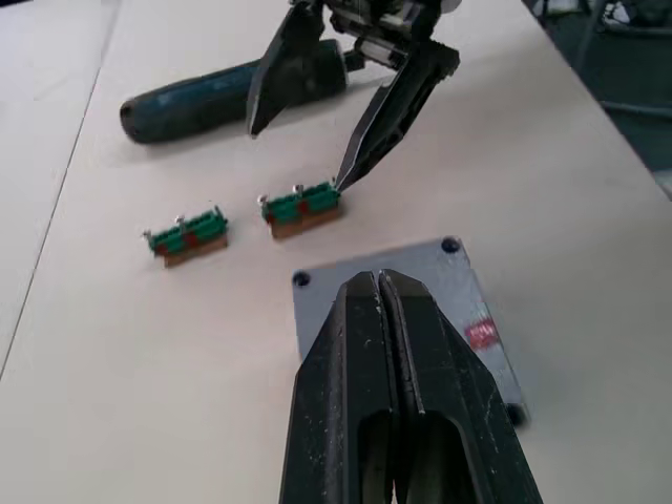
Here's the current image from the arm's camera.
Query: Compute the norm of the vector from the surface at <468, 299> to the surface at <403, 317>.
a) 3.6 centimeters
b) 5.8 centimeters
c) 9.4 centimeters
Result: c
Query: distance camera the black electric screwdriver at <211, 95>
a) 13.1 centimeters
b) 28.5 centimeters
Result: b
Query: Please verify whether the lens is less than 44 centimeters from the surface at <341, 59>.
a) Yes
b) No
Result: a
